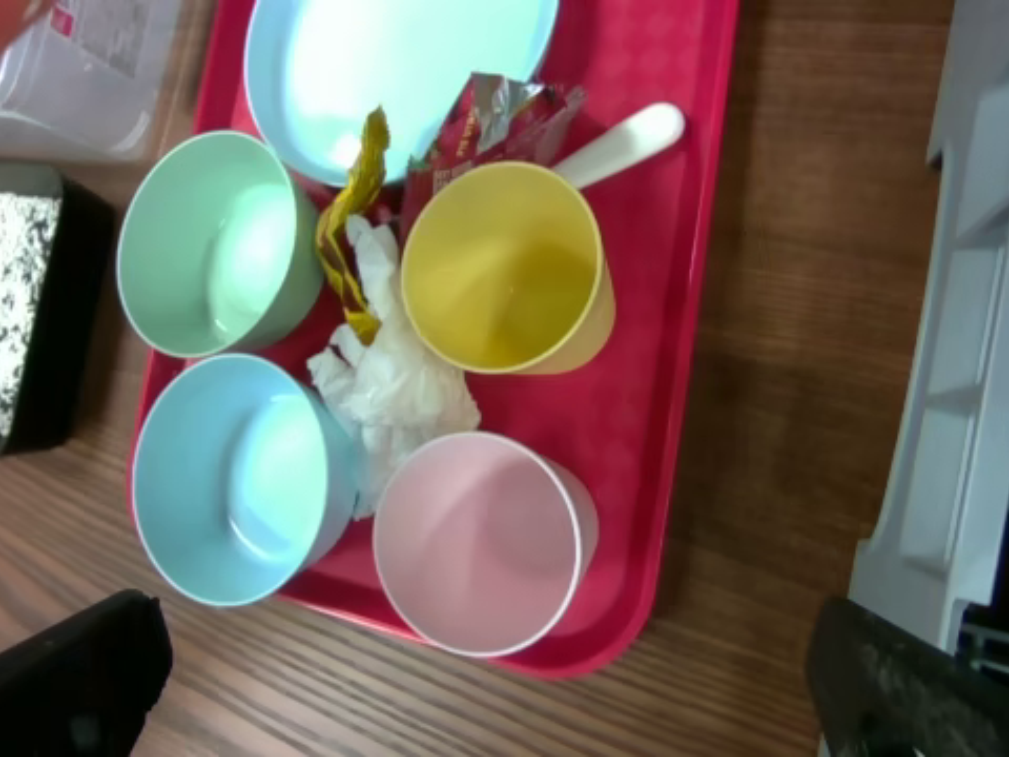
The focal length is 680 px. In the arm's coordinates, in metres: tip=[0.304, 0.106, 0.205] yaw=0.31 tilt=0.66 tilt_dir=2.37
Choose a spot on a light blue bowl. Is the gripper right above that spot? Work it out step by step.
Light blue bowl: at (246, 461)
Going straight down, the gripper lands at: (646, 528)
Error right in the image ~ -0.217 m
Error up in the image ~ 0.027 m
Image right, in the arm's axes = (cos(yaw), sin(yaw)) = (cos(0.31), sin(0.31)) = (0.952, 0.305)
Image up, in the arm's axes = (-sin(yaw), cos(yaw)) = (-0.305, 0.952)
Move = error right * image right + error up * image up = -0.217 * (0.952, 0.305) + 0.027 * (-0.305, 0.952) = (-0.215, -0.040) m
New position = tip + move = (0.304, 0.106) + (-0.215, -0.040) = (0.089, 0.066) m
Length of the move = sqrt((-0.215)**2 + (-0.040)**2) = 0.219 m
Lined up (within 0.02 m)? 0.219 >= 0.02, so no
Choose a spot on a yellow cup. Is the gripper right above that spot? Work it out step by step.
Yellow cup: at (509, 287)
Going straight down, the gripper lands at: (646, 528)
Error right in the image ~ -0.058 m
Error up in the image ~ 0.106 m
Image right, in the arm's axes = (cos(yaw), sin(yaw)) = (cos(0.31), sin(0.31)) = (0.952, 0.305)
Image up, in the arm's axes = (-sin(yaw), cos(yaw)) = (-0.305, 0.952)
Move = error right * image right + error up * image up = -0.058 * (0.952, 0.305) + 0.106 * (-0.305, 0.952) = (-0.088, 0.083) m
New position = tip + move = (0.304, 0.106) + (-0.088, 0.083) = (0.216, 0.189) m
Length of the move = sqrt((-0.088)**2 + 0.083**2) = 0.121 m
Lined up (within 0.02 m)? 0.121 >= 0.02, so no
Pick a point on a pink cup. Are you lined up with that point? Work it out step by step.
Pink cup: at (484, 516)
Going straight down, the gripper lands at: (646, 528)
Error right in the image ~ -0.072 m
Error up in the image ~ 0.003 m
Image right, in the arm's axes = (cos(yaw), sin(yaw)) = (cos(0.31), sin(0.31)) = (0.952, 0.305)
Image up, in the arm's axes = (-sin(yaw), cos(yaw)) = (-0.305, 0.952)
Move = error right * image right + error up * image up = -0.072 * (0.952, 0.305) + 0.003 * (-0.305, 0.952) = (-0.069, -0.019) m
New position = tip + move = (0.304, 0.106) + (-0.069, -0.019) = (0.235, 0.087) m
Length of the move = sqrt((-0.069)**2 + (-0.019)**2) = 0.072 m
Lined up (within 0.02 m)? 0.072 >= 0.02, so no
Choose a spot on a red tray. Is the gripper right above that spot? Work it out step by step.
Red tray: at (644, 49)
Going straight down, the gripper lands at: (646, 528)
Error right in the image ~ 0.003 m
Error up in the image ~ 0.220 m
Image right, in the arm's axes = (cos(yaw), sin(yaw)) = (cos(0.31), sin(0.31)) = (0.952, 0.305)
Image up, in the arm's axes = (-sin(yaw), cos(yaw)) = (-0.305, 0.952)
Move = error right * image right + error up * image up = 0.003 * (0.952, 0.305) + 0.220 * (-0.305, 0.952) = (-0.064, 0.210) m
New position = tip + move = (0.304, 0.106) + (-0.064, 0.210) = (0.240, 0.316) m
Length of the move = sqrt((-0.064)**2 + 0.210**2) = 0.220 m
Lined up (within 0.02 m)? 0.220 >= 0.02, so no
